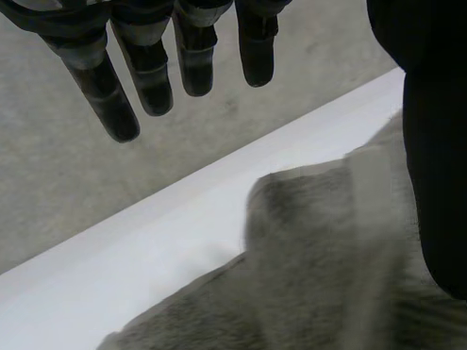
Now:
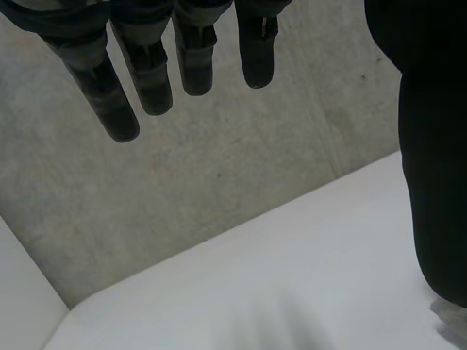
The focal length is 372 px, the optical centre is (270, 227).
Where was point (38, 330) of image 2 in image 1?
out of view
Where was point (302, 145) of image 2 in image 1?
[163, 162]
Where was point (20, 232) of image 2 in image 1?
out of view
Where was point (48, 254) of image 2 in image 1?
out of view
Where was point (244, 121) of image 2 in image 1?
[92, 131]
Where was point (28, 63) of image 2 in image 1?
out of view
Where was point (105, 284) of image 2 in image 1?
out of view
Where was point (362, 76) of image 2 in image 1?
[228, 93]
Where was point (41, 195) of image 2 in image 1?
out of view
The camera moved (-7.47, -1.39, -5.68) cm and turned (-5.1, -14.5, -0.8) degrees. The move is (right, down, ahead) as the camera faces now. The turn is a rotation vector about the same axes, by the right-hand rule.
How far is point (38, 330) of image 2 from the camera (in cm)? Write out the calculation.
Match in image 1: out of view, so can't triangulate
Estimated depth ≈ 56.8 cm
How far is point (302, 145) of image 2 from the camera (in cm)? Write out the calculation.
Match in image 1: (163, 162)
Lens distortion: small
With the camera's turn undone = (163, 162) rotated by (5.1, 14.5, 0.8) degrees = (260, 130)
Disparity in x = 260 - 302 = -42 px
Pixels from centre = 260 - 270 = -10 px
Depth = (focal length · move right - pixels from centre · move ahead) / disparity = (372 · (-7.47) - (-10) · (-5.68)) / (-42) = (-2778.84 - 56.8) / (-42) = -2835.64 / (-42) = 67.5 cm
